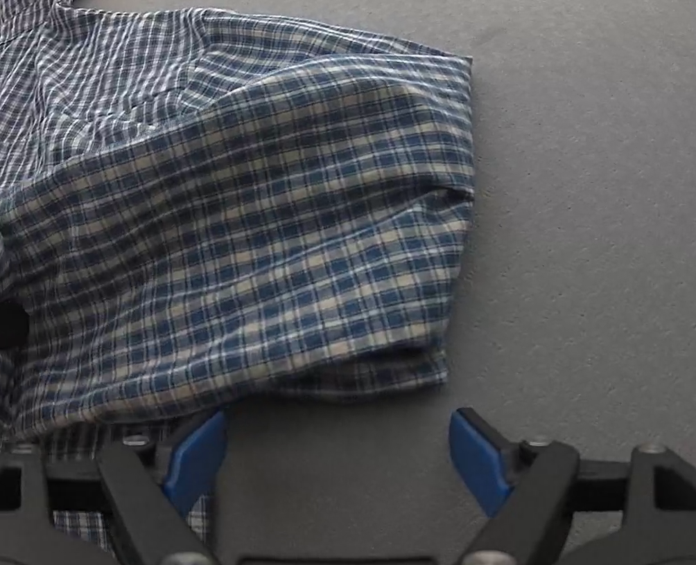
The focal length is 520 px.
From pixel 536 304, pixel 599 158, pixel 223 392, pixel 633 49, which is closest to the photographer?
pixel 223 392

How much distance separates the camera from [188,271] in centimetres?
17.3

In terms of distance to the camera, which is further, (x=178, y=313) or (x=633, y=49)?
(x=633, y=49)

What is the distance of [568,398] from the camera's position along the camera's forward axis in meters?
0.160

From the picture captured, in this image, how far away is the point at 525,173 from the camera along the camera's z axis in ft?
0.682

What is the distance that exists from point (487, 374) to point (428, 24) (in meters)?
0.207

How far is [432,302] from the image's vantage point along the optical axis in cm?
16.0

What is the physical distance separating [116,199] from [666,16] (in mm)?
338

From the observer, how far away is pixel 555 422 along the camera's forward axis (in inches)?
6.19

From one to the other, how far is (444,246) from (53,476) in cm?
13.2

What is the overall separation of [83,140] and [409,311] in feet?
0.697

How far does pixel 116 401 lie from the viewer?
154mm

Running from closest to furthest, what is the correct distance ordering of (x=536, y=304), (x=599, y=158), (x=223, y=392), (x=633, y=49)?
(x=223, y=392)
(x=536, y=304)
(x=599, y=158)
(x=633, y=49)

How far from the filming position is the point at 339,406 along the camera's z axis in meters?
0.163

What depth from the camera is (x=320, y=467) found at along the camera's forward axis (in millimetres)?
161

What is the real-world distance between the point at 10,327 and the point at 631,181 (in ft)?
0.850

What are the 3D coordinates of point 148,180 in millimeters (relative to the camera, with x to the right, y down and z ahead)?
(-68, -35, 164)

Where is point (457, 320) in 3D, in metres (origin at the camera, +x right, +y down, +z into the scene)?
(0.038, 0.013, 0.177)

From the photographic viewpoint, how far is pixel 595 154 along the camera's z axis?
8.20 inches

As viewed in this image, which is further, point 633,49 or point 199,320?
point 633,49

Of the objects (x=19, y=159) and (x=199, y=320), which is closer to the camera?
(x=199, y=320)

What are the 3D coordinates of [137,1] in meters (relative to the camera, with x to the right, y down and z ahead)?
(-0.168, -0.227, 0.346)

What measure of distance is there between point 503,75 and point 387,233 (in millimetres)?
134
